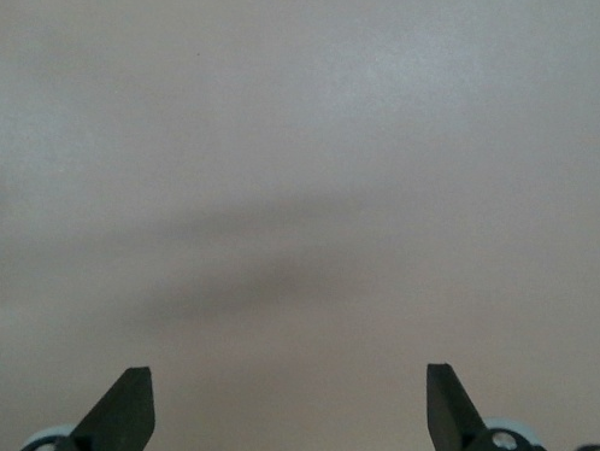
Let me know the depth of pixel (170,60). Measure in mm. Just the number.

573

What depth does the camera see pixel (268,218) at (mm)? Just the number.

605

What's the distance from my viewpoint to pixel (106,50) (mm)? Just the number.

576

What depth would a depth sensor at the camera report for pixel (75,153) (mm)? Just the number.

607

